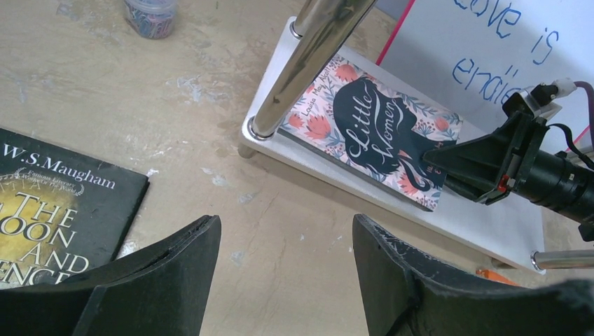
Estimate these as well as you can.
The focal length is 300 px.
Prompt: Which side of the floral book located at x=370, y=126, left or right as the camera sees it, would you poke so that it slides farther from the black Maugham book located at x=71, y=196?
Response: left

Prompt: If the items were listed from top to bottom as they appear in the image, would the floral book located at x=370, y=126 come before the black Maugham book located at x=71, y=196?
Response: yes

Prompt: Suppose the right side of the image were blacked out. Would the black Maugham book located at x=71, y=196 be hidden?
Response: no

